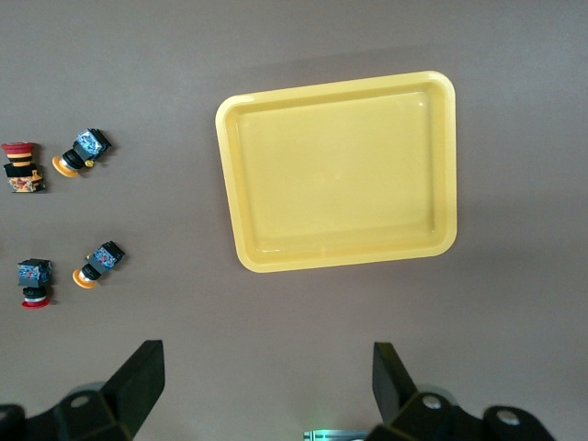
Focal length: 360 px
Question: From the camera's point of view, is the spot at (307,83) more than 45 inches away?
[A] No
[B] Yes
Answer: A

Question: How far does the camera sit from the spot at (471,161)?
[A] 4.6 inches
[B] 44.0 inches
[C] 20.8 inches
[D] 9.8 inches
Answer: C

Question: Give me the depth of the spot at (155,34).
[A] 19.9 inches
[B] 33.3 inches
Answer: A

